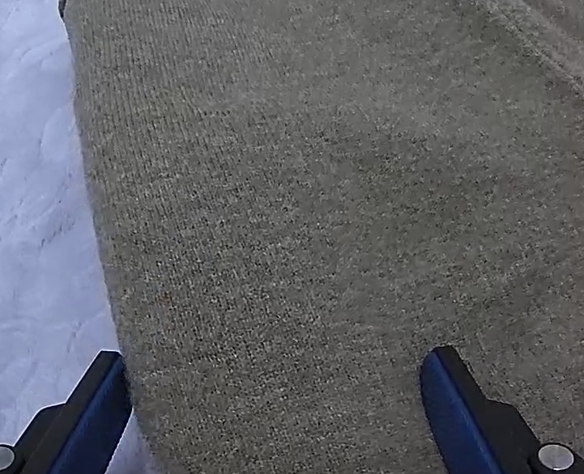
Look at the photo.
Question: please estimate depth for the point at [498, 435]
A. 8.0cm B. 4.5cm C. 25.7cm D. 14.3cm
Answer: A

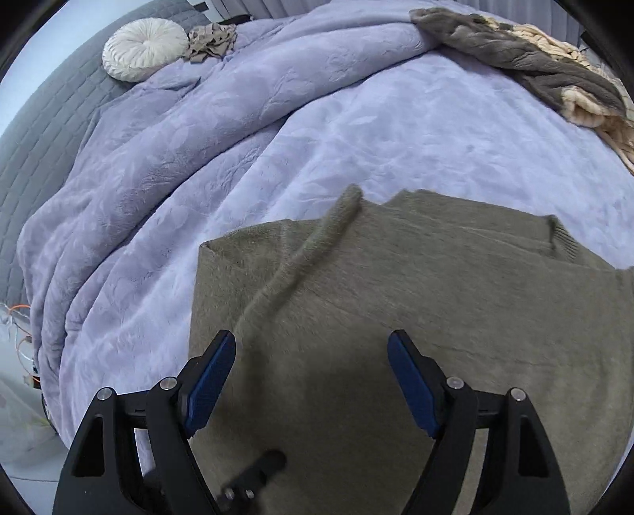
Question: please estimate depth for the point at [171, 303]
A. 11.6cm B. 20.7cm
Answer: B

